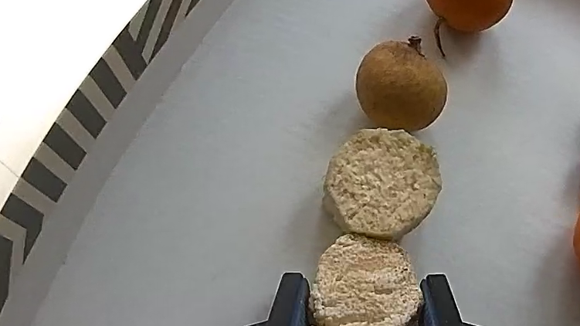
Should the camera swing right or left to bring the brown fruit located at (399, 85) toward the centre of the view?
right
If each half of the frame held a separate inventory, which half's inventory, right or left, would contain the brown fruit located at (399, 85)?
right
